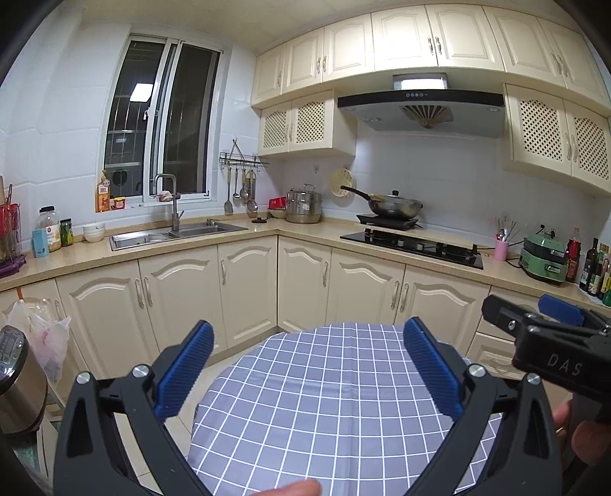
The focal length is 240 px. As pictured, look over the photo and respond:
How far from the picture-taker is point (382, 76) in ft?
3.351

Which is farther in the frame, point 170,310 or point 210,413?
point 170,310

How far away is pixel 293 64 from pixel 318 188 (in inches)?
42.13

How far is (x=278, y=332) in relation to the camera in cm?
169.0

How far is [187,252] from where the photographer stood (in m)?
1.044

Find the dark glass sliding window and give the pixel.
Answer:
(160,126)

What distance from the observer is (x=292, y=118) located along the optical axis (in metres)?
1.588

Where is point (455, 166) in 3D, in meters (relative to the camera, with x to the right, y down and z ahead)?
(0.943, -0.564, 1.204)

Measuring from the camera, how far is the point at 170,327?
1026 millimetres

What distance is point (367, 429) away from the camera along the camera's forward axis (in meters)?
0.278

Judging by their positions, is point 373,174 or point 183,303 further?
point 373,174

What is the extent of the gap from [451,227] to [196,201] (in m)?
1.809

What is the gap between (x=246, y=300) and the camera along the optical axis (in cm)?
139.1

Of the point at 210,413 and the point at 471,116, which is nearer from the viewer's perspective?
the point at 210,413

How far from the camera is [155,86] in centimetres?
111.1

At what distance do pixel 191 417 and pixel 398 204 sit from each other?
5.157 feet

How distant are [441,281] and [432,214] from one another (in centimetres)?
65.6

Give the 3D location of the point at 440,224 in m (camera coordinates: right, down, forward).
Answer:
(0.866, -0.203, 1.352)
